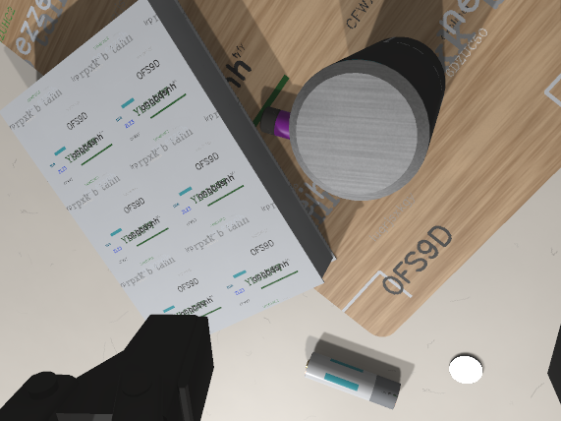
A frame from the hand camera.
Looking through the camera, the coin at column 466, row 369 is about 37 centimetres away.
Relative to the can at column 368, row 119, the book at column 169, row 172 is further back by 15 centimetres.
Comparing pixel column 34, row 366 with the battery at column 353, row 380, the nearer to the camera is the battery at column 353, row 380.
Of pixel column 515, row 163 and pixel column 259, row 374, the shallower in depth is pixel column 515, row 163.
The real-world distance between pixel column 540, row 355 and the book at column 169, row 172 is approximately 26 centimetres.
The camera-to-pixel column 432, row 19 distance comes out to 31 centimetres.
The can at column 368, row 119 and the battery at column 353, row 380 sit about 24 centimetres from each other.
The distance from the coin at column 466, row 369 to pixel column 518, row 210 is 12 centimetres.
